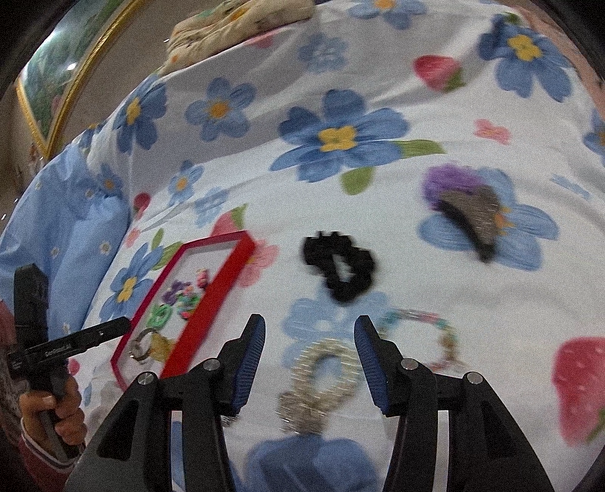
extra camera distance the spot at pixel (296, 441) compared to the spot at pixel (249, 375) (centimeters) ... 4.8
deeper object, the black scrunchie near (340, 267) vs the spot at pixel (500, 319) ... black scrunchie near (340, 267)
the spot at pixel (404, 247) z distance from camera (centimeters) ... 22.5
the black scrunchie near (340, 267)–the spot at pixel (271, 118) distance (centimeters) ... 41.3
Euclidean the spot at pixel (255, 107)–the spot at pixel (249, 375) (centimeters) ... 54.5
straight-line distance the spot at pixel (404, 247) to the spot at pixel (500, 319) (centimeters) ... 12.2
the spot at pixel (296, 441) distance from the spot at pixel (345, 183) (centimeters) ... 32.0
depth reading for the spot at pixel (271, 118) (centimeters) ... 45.5
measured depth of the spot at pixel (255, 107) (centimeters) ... 44.4
